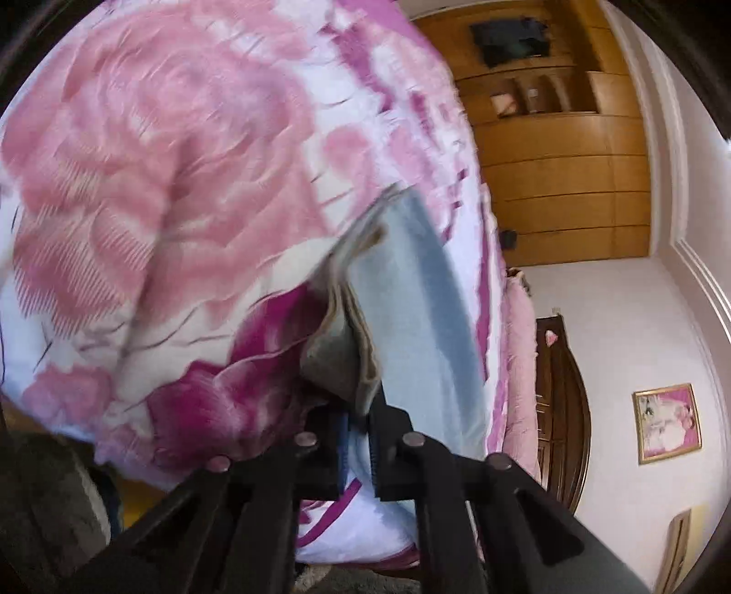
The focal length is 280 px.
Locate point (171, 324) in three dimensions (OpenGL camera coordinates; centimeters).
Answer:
(-4.9, -0.3, -6.5)

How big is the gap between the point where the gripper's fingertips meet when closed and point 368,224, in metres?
0.084

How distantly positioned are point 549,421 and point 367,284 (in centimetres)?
195.0

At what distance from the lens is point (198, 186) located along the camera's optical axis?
0.069 metres

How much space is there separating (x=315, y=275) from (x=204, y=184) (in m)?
0.060

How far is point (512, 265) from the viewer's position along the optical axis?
2.835 metres

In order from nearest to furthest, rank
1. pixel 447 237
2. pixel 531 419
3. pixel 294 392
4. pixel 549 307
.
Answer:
pixel 294 392, pixel 447 237, pixel 531 419, pixel 549 307

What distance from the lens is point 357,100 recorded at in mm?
144

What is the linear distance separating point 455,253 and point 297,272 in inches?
11.55

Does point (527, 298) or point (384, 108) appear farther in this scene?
point (527, 298)

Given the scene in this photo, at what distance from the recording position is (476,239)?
54.8 centimetres

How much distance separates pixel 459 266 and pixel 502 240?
9.144 ft

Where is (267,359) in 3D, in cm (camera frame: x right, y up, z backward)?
(-3.0, -1.7, -9.5)

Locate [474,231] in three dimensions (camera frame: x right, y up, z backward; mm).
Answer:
(264, 175, -553)

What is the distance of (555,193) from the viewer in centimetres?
207.2

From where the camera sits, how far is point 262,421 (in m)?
0.092

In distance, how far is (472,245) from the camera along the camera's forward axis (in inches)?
19.41

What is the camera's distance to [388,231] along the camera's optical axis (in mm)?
159

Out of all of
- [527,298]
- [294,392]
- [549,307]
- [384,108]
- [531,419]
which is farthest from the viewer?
[549,307]

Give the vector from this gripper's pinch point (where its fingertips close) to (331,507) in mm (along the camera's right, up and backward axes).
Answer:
(-13, -85, -11)

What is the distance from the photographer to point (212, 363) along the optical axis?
0.076m

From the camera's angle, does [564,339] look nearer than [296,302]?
No

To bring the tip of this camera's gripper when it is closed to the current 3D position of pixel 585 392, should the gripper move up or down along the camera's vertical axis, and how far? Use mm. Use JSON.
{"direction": "down", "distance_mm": 533}

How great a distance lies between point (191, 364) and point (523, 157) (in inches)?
116.28

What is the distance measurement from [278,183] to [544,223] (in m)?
3.150

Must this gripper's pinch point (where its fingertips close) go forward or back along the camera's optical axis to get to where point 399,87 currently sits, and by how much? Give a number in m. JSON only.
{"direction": "forward", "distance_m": 0.086}

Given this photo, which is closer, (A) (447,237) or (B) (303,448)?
(B) (303,448)
